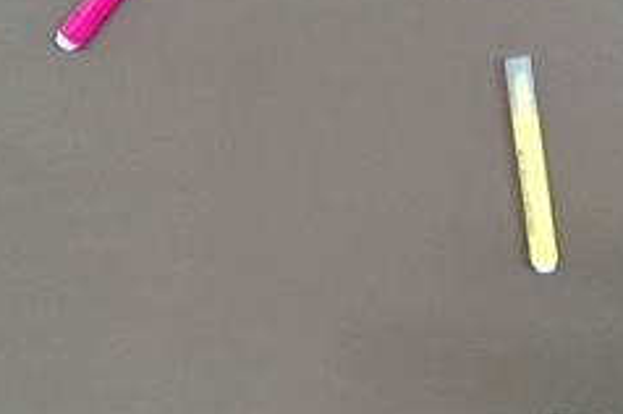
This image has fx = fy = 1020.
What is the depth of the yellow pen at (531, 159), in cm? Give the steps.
Actual size ≈ 13.2 cm
Edges: (518, 59), (546, 272)
Apparent size = sqrt((546 - 518)^2 + (272 - 59)^2) = 215 px
Distance = focal length * actual size / apparent size = 1020 * 13.2 / 215 = 62.6 cm
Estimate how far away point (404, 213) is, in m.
0.620
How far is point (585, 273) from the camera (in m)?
0.625
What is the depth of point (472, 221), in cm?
62.1
